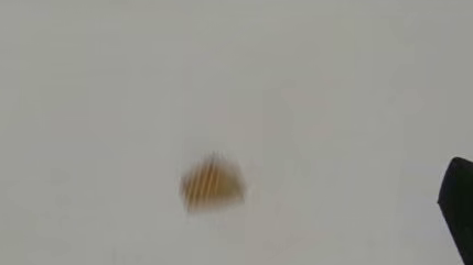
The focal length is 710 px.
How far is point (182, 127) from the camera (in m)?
0.581
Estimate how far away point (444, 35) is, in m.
0.646
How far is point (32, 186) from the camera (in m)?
0.545
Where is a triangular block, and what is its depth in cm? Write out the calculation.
Location: (213, 183)
Opposite edges: (181, 193), (241, 173)
Size in the image = sqrt((241 - 181)^2 + (193 - 173)^2) = 63 px
Actual size ≈ 5.1 cm
Distance from the camera = focal length * actual size / size in the image = 710 * 5.1 / 63 = 57.5 cm
